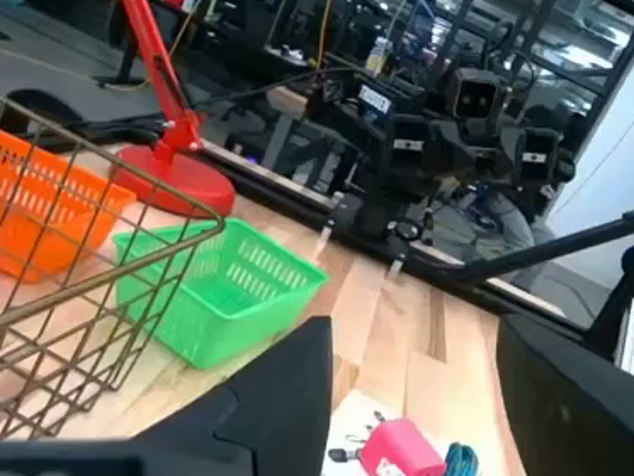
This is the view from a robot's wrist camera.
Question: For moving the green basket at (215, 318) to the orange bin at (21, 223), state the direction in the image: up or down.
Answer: Up.

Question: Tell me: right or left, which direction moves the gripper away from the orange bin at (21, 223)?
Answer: Right.

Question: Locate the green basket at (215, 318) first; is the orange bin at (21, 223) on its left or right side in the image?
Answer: Left.

